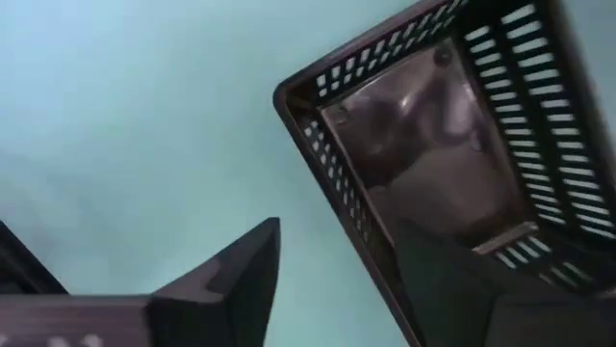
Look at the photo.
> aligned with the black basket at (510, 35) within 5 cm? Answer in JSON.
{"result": false}
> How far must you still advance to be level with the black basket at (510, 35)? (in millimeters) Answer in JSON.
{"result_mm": 53}
